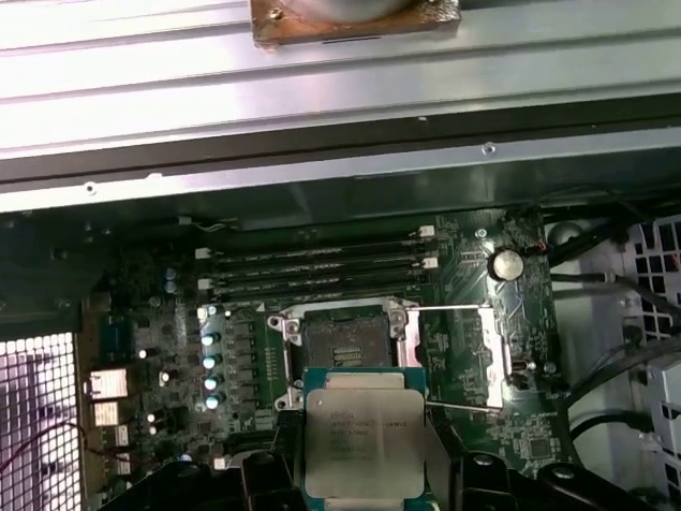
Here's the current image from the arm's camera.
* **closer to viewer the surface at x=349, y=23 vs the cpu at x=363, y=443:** the cpu at x=363, y=443
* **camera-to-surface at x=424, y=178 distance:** 203 millimetres
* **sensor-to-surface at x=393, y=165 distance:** 144 millimetres
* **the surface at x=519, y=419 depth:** 282 millimetres
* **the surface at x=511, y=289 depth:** 289 millimetres
